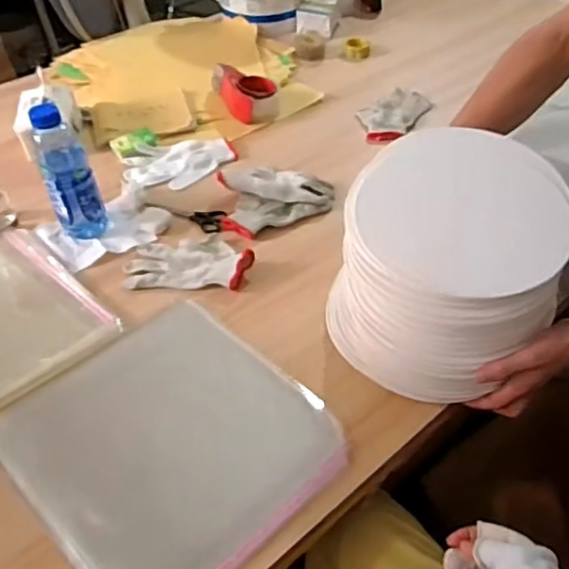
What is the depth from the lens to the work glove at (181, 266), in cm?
88.6
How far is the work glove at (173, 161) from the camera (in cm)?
107.1
